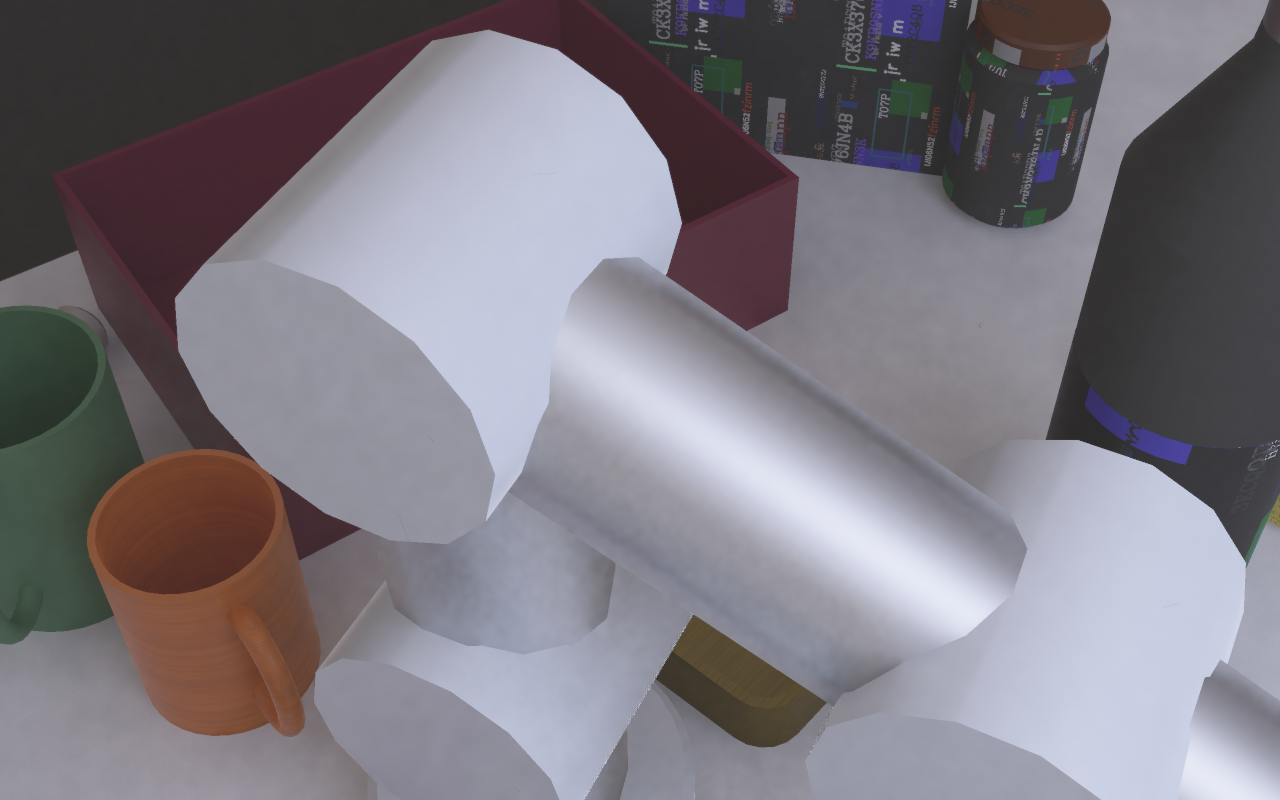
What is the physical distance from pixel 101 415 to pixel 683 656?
250 millimetres

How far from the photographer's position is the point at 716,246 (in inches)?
29.67

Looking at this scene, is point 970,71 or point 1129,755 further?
point 970,71

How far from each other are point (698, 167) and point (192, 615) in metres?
0.36

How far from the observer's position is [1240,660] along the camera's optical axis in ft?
2.22

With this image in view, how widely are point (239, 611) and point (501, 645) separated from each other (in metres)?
0.15

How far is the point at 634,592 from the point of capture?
52.0 cm

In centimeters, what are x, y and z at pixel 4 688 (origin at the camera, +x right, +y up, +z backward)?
(-26.5, -12.0, -67.1)

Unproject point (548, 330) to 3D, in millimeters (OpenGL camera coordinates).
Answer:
(-22, 17, -394)

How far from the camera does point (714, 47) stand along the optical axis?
34.06 inches

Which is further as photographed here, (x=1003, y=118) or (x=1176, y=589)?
(x=1003, y=118)

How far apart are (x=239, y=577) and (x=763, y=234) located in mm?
308

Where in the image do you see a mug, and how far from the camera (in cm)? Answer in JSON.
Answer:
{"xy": [212, 629], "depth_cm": 60.3}

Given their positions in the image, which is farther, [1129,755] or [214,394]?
[214,394]

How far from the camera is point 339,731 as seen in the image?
53.3cm

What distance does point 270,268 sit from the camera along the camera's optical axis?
0.37 m

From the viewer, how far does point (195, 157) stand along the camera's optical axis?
2.628 ft

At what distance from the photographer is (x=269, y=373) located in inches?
15.79
